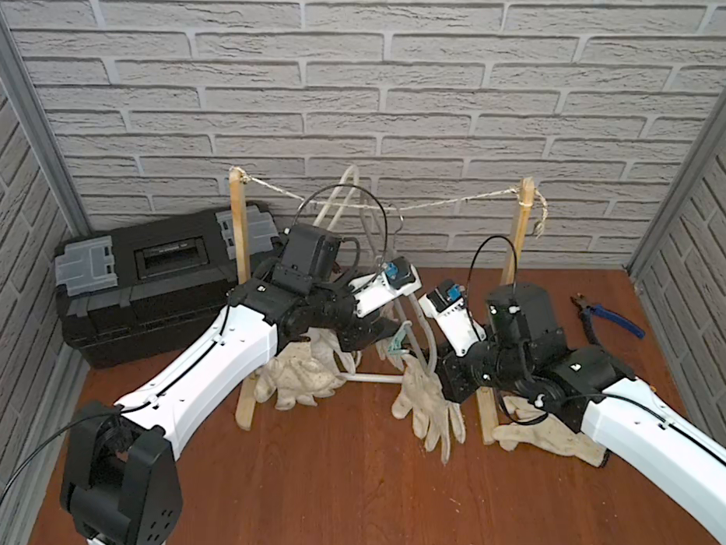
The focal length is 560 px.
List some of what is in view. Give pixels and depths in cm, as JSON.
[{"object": "black plastic toolbox", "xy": [138, 297], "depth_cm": 95.0}, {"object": "blue handled pliers", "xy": [587, 312], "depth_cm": 113.9}]
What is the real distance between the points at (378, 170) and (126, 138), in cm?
47.3
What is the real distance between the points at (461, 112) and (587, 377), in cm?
61.1
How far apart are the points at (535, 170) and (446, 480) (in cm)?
61.3
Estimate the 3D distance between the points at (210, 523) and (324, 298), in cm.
42.3
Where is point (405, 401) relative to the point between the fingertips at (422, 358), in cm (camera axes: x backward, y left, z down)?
-11.6, 1.1, 7.7
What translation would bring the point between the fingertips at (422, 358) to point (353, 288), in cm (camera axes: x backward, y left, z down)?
5.5, 10.0, -9.7
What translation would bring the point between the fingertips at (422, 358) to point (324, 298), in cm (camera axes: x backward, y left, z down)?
9.2, 13.8, -8.2
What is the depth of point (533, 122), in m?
1.01
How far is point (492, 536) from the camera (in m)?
0.87
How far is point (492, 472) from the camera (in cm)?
93.3
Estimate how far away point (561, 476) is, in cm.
93.1
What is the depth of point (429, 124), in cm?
101.5
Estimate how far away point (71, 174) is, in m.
1.09
